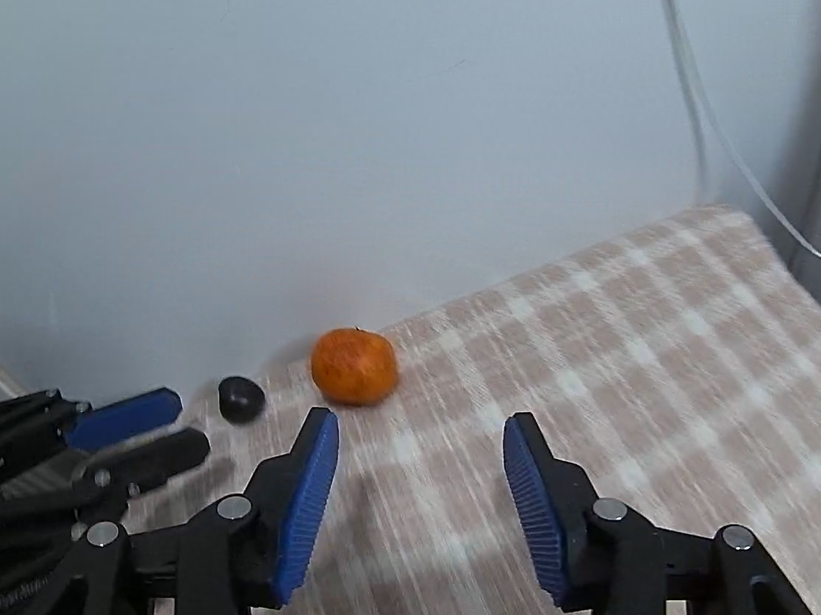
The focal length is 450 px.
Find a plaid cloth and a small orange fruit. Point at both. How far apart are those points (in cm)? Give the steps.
Plaid cloth: pixel (671, 362), depth ≈ 18.4 cm
Small orange fruit: pixel (353, 365), depth ≈ 19.0 cm
Difference in the image plane ≈ 14.4 cm
Depth difference = 19.0 - 18.4 = 0.6 cm
Total distance = √(difference in the image plane² + depth difference²) = √(14.4² + 0.6²) = 14.4 cm
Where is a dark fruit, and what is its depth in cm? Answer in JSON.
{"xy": [238, 395], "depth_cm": 20.6}
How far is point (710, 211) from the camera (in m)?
0.242
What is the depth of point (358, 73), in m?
0.150
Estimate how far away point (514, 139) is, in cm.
18.7
